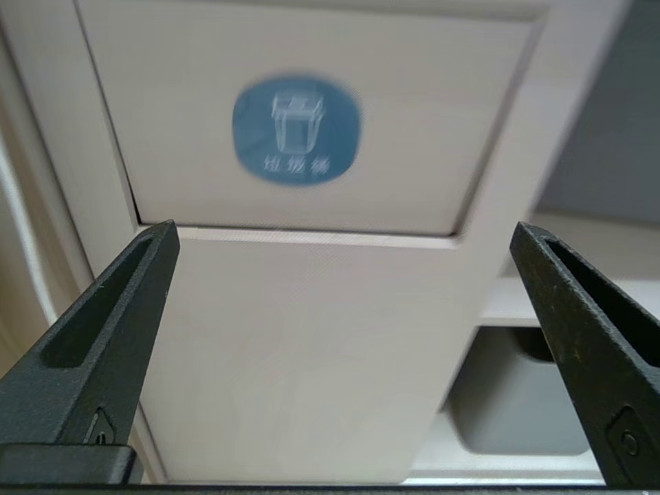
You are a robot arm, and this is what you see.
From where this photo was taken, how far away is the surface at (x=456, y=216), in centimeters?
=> Close to 40.3 cm.
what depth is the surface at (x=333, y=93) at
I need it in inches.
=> Looks like 12.4 in.
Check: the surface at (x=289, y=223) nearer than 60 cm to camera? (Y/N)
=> Y.
